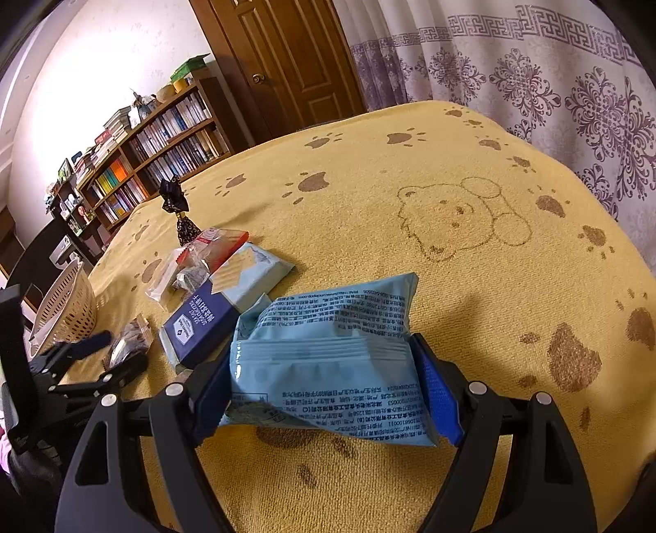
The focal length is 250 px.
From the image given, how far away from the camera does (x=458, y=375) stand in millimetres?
75

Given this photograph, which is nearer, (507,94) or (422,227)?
(422,227)

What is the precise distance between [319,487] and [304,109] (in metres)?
1.704

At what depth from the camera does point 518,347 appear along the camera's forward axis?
10.3 centimetres

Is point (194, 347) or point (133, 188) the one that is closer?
point (194, 347)

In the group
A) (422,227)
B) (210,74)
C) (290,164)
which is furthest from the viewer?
(210,74)

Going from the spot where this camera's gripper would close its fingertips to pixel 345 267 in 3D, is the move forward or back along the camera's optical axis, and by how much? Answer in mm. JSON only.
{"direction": "forward", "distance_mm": 51}

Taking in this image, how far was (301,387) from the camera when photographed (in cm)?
8.0

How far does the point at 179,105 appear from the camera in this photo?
3.705 feet

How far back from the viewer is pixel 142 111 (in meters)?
1.094

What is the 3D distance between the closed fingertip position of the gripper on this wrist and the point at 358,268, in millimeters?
64

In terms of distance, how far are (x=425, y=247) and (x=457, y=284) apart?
0.038 meters

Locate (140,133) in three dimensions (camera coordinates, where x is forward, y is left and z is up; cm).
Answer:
(121.4, 130.4, 95.6)

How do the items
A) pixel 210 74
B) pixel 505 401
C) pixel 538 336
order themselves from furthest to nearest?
pixel 210 74
pixel 538 336
pixel 505 401

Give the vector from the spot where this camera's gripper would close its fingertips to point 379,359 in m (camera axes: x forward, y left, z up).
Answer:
(-0.044, -0.018, 0.004)

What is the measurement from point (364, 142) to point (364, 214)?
0.174 metres

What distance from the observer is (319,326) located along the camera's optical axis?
0.093 m

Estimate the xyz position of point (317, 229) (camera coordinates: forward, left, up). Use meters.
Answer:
(0.219, 0.008, 0.035)

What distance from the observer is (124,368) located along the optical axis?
14.6 cm

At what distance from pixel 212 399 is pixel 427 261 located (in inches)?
5.81

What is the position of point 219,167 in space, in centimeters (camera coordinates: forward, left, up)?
(46.4, 22.5, 21.4)

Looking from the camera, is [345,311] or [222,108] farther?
[222,108]

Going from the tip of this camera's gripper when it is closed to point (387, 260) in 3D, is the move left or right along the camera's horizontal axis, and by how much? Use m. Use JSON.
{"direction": "right", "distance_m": 0.041}

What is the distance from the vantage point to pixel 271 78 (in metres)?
1.198

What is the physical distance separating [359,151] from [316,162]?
0.061m

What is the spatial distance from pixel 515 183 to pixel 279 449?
285 mm

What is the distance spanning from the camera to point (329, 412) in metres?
0.076
